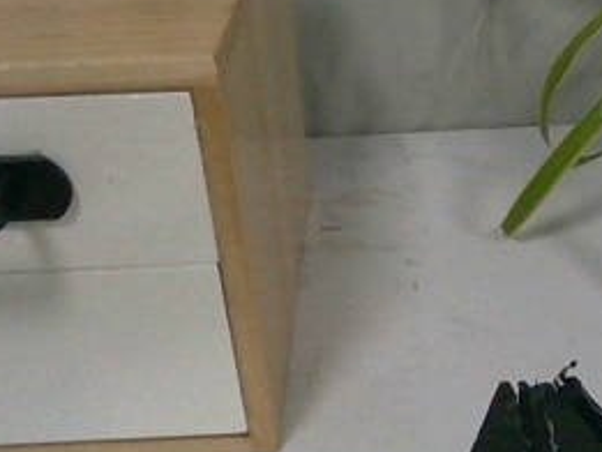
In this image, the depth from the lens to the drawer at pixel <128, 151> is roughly 36.0cm.
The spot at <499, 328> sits 51.4cm from the camera.
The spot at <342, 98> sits 69.9cm from the camera.
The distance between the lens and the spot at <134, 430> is 44.3cm.
